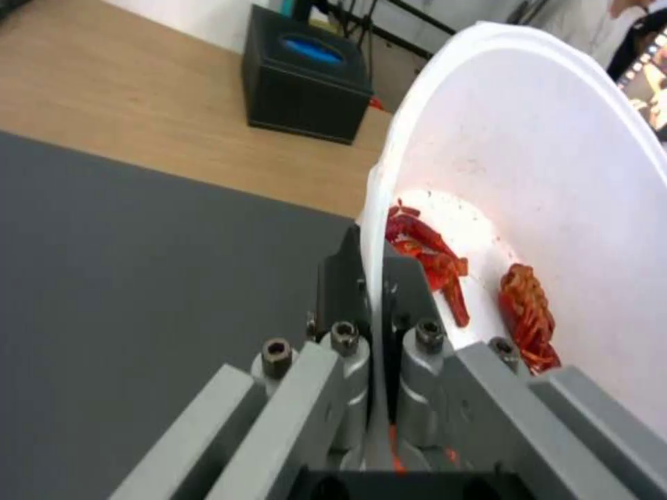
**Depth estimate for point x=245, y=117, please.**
56.8 cm

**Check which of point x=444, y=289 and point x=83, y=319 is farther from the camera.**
Point x=83, y=319

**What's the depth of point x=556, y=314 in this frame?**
22.3 cm

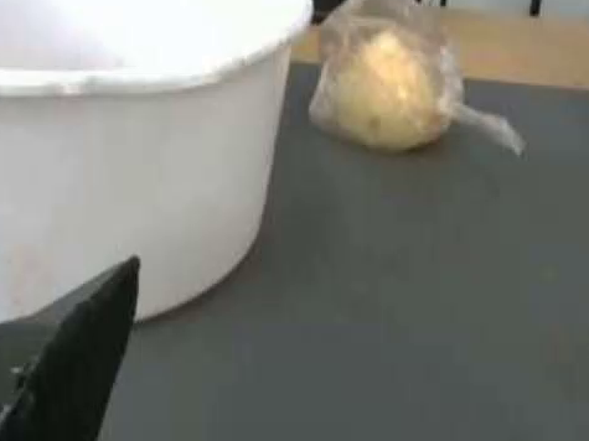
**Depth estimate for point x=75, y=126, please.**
21.4 cm

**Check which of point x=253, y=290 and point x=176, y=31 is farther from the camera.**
Point x=176, y=31

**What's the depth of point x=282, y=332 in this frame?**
27.8 cm

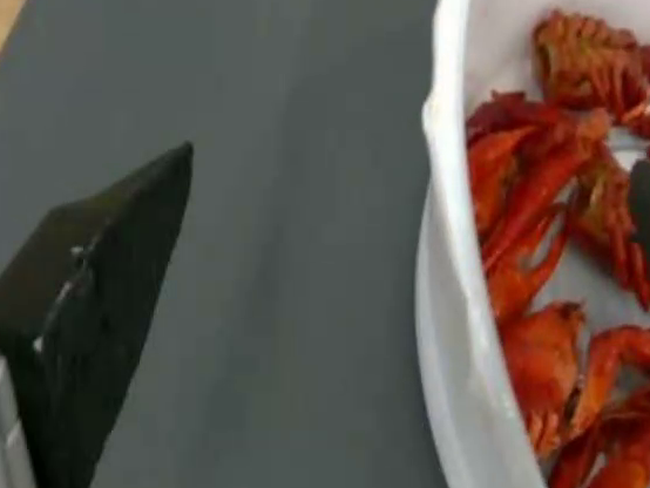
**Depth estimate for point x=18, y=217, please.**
19.2 cm

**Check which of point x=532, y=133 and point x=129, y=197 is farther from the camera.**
Point x=532, y=133

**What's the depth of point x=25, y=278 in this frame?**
8.8 cm

